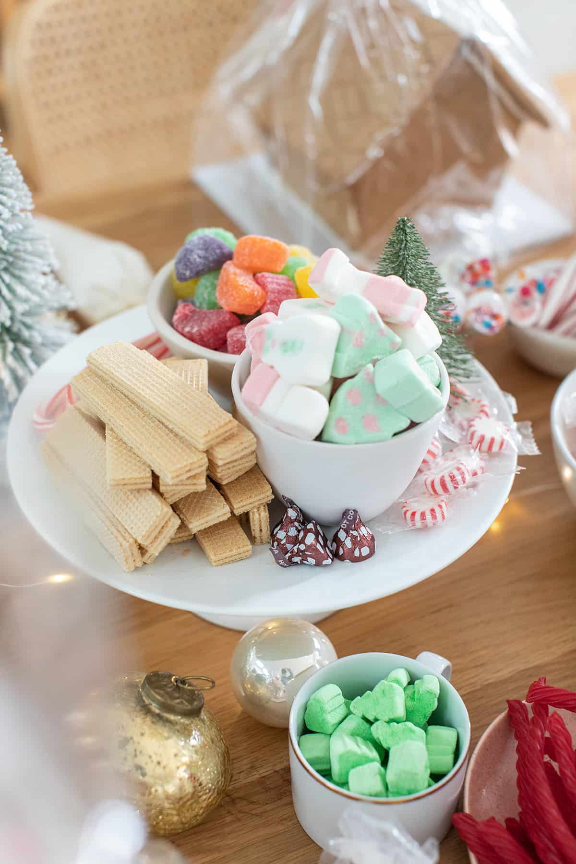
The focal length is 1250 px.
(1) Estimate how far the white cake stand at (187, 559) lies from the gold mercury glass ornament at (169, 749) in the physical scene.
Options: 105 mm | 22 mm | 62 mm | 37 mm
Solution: 105 mm
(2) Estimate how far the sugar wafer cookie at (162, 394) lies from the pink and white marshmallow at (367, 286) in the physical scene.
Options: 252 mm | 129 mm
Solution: 129 mm
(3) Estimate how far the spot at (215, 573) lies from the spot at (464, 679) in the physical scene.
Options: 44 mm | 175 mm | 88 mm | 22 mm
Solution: 175 mm
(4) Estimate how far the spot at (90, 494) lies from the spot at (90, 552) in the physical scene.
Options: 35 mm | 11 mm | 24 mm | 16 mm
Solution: 35 mm
